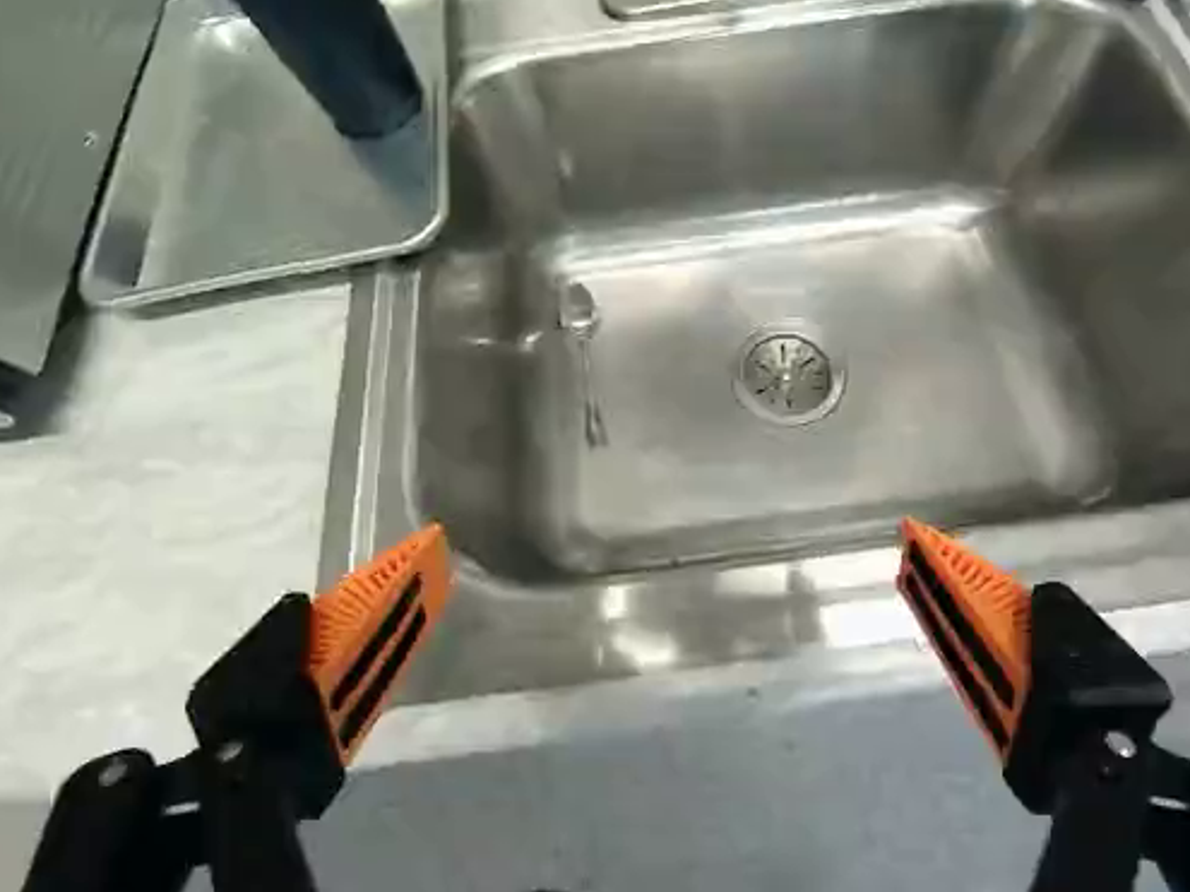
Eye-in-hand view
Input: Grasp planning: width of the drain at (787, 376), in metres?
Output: About 0.095 metres
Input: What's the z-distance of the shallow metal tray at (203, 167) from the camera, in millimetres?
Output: About 417 millimetres
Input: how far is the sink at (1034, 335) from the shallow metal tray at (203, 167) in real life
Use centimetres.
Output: About 68.8 centimetres
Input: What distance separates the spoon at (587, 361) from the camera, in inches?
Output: About 21.3 inches
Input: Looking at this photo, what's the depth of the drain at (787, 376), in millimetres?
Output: About 524 millimetres
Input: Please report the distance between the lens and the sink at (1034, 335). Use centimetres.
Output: About 51.2 centimetres
